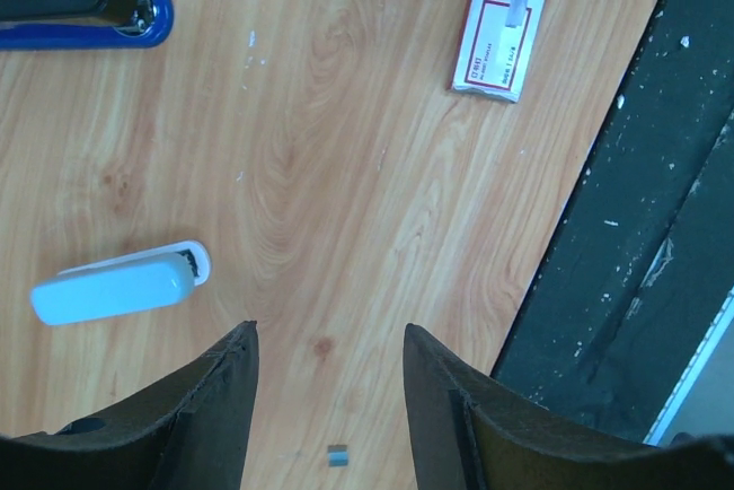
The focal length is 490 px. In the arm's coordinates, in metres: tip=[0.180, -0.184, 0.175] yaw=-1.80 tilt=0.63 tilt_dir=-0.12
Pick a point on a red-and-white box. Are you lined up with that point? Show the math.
Red-and-white box: pixel (495, 44)
Spot straight below the gripper: (349, 234)
Error right in the image ≈ 0.078 m
Error up in the image ≈ 0.110 m
Image right, in the arm's axes = (cos(yaw), sin(yaw)) = (cos(-1.80), sin(-1.80)) = (-0.227, -0.974)
Image up, in the arm's axes = (-sin(yaw), cos(yaw)) = (0.974, -0.227)
Move = error right × image right + error up × image up = 0.078 × (-0.227, -0.974) + 0.110 × (0.974, -0.227) = (0.089, -0.101) m
Goal = tip + move = (0.180, -0.184) + (0.089, -0.101) = (0.269, -0.285) m
Distance to move = √(0.089² + (-0.101)²) = 0.135 m
Lined up (within 0.02 m)? 0.135 ≥ 0.02, so no
